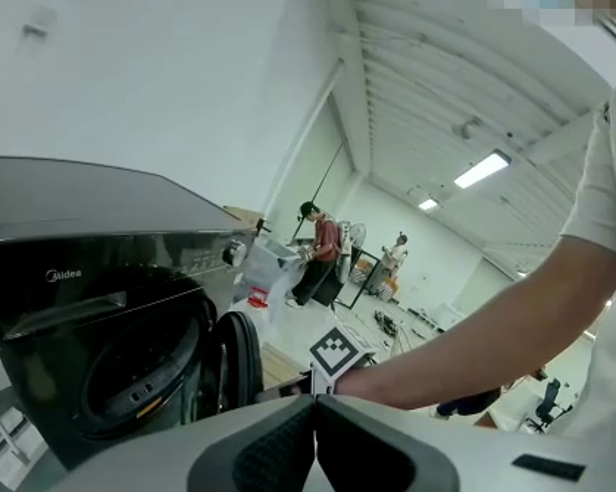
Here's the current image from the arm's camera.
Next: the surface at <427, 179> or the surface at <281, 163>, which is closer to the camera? The surface at <281, 163>.
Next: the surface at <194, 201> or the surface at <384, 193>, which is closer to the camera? The surface at <194, 201>.
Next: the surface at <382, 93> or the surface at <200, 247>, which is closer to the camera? The surface at <200, 247>.
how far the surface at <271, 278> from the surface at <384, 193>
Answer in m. 4.43m.
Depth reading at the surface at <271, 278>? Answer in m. 1.74m.
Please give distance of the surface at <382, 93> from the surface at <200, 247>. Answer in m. 2.95m.
